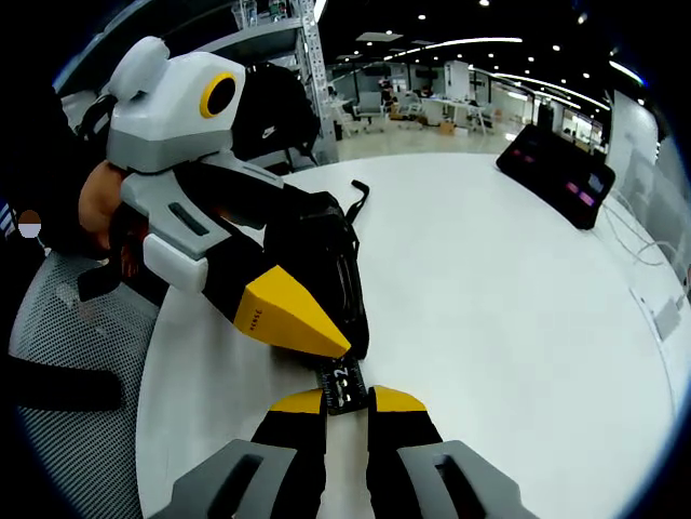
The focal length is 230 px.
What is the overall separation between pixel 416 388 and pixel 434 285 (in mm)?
91

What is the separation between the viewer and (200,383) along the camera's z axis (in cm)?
14.5

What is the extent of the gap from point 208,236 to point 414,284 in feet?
0.53

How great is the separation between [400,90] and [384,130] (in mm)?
1630

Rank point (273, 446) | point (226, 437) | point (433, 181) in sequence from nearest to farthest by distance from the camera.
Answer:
point (273, 446)
point (226, 437)
point (433, 181)

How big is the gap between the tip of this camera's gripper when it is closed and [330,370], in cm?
1.8

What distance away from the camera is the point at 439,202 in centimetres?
28.1

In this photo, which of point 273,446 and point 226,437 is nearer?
point 273,446

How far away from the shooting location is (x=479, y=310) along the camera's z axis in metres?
0.16

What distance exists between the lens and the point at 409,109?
12.699 feet

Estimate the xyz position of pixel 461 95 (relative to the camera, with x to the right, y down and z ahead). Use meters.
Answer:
(2.486, -3.946, 3.400)

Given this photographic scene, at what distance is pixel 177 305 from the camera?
0.21 metres

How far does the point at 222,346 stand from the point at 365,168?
1.245 ft

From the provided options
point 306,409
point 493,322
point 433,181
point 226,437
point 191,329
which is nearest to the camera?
point 306,409

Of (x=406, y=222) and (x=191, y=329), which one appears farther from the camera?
(x=406, y=222)

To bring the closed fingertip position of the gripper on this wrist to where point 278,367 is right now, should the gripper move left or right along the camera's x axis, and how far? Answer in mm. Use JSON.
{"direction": "left", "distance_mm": 56}

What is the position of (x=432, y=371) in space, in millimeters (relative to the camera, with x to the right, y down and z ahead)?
(56, 65, 137)

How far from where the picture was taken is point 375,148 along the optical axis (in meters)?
2.87

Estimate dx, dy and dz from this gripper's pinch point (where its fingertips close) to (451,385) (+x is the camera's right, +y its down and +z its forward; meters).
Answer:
(0.064, 0.011, 0.002)

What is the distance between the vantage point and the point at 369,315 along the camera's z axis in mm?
177

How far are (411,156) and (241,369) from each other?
48.8 cm

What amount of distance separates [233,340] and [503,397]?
0.701ft

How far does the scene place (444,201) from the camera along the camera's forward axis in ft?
0.93

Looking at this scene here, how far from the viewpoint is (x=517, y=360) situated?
12.6 cm

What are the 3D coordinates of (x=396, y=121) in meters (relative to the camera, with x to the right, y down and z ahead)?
(1.038, -3.304, 4.044)

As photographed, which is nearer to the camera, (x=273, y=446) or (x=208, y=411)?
(x=273, y=446)

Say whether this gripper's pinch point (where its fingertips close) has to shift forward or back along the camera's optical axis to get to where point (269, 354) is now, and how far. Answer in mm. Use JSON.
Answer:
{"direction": "forward", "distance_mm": 36}
